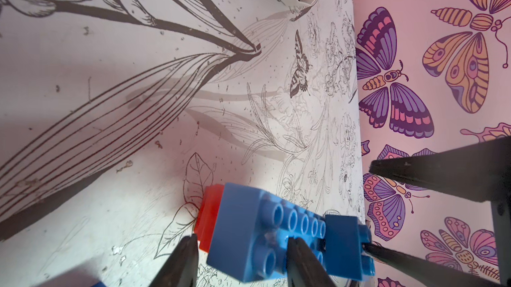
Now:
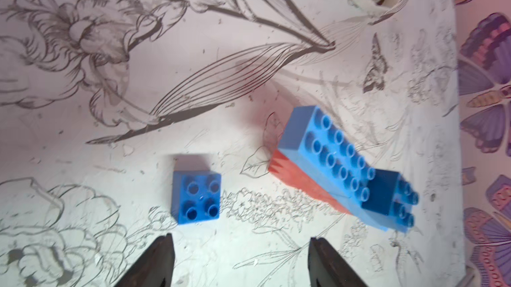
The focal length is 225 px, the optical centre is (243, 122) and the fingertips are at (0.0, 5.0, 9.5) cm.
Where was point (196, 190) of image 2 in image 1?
out of view
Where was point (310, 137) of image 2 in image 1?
[261, 245]
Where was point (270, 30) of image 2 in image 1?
[178, 38]
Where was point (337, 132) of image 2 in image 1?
[291, 214]
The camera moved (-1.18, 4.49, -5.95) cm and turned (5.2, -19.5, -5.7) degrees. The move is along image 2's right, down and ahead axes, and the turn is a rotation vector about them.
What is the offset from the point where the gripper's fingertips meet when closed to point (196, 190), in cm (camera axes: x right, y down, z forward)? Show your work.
Match in image 1: out of view, so can't triangulate
Estimated depth ≈ 15.7 cm
Right of the camera ≈ -3.2 cm
Down from the camera ≈ 4.4 cm
From the fingertips = (right, down, depth) − fingertips = (-3.2, 4.4, 15.7) − (0.0, 5.0, 9.5) = (-3.2, -0.6, 6.2) cm
Between the fingers? no
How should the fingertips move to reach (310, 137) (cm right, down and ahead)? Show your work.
Match in image 1: (261, 245)
Lens distortion: small
Without the rotation = (261, 245) rotated by (-5.2, 19.5, 5.7) degrees = (331, 291)
Shift in y = 291 − 137 = 154 px
Pixels from centre = 291 − 122 = 169 px
Depth = (focal length × move down − pixels from centre × move ahead) / shift = (225 × 4.49 − 169 × (-5.95)) / 154 = (1010.25 − (-1005.55)) / 154 = 2015.8 / 154 = 13.1 cm
Right of the camera = (x − centre x) × depth / focal length = (310 − 243) × 13.1 / 225 = 3.9 cm
Down from the camera = (y − centre y) × depth / focal length = (137 − 122) × 13.1 / 225 = 0.9 cm
From the fingertips = (right, down, depth) − fingertips = (3.9, 0.9, 13.1) − (0.0, 5.0, 9.5) = (3.9, -4.1, 3.6) cm
Between the fingers? no
